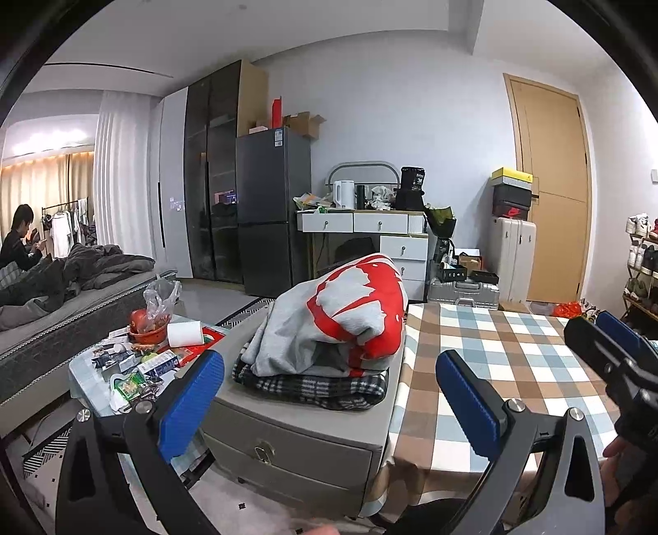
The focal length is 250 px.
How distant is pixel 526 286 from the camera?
4.252 feet

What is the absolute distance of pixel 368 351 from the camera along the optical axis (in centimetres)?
24.5

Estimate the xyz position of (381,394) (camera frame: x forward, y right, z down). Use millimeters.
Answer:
(273, 60, 137)

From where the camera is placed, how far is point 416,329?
0.579 metres

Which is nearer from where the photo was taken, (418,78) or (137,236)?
(418,78)

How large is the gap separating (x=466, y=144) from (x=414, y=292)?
1211 millimetres

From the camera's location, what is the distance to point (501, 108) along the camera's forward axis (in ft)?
4.262

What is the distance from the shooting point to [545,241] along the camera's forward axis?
145.0 cm

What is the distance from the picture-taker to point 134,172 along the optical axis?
192.1 cm

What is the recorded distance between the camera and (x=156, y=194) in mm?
2101

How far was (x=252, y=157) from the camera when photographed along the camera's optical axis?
1.617 m

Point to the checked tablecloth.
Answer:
[506,362]

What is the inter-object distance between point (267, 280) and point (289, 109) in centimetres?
154.9

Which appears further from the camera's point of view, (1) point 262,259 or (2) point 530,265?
(1) point 262,259

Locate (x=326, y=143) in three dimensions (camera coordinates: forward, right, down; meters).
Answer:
(1.881, -0.035, -1.126)

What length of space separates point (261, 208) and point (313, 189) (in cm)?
53.1

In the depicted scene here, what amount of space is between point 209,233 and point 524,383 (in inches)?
89.84

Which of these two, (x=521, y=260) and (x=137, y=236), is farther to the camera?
(x=137, y=236)
